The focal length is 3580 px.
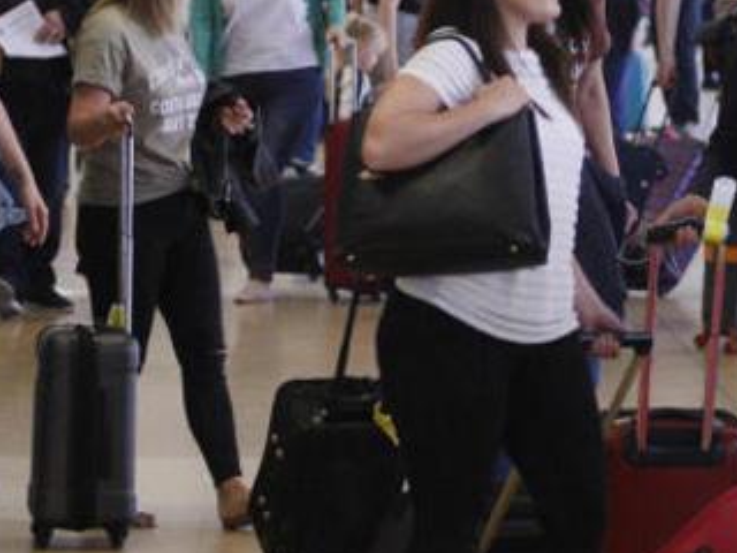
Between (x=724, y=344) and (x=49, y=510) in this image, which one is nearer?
(x=49, y=510)

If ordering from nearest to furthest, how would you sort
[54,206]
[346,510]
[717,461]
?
1. [717,461]
2. [346,510]
3. [54,206]

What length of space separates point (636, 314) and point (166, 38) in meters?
5.88

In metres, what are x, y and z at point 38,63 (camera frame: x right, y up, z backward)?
(-1.37, 0.88, -14.89)

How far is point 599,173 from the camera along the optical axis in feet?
25.0

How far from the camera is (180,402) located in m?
12.2

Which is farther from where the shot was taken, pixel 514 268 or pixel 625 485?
pixel 625 485

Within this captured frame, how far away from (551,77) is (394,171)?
1.44ft

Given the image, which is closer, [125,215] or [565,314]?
[565,314]

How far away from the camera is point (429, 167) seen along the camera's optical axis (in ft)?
19.7

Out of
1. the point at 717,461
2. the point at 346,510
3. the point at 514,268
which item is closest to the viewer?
the point at 514,268

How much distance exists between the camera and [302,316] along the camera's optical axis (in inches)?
582

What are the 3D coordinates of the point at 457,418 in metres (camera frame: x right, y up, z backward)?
(0.15, -0.24, -6.04)

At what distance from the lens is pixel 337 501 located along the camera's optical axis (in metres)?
8.52

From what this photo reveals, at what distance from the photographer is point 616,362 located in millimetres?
12968

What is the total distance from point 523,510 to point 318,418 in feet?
5.61

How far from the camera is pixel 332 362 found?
1315 centimetres

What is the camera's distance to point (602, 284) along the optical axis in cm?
697

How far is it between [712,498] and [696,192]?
0.73m

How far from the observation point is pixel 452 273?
601 cm

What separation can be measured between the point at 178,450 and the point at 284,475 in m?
2.55

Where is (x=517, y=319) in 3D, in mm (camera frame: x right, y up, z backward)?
(250, -72, -6038)

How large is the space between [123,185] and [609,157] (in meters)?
1.75
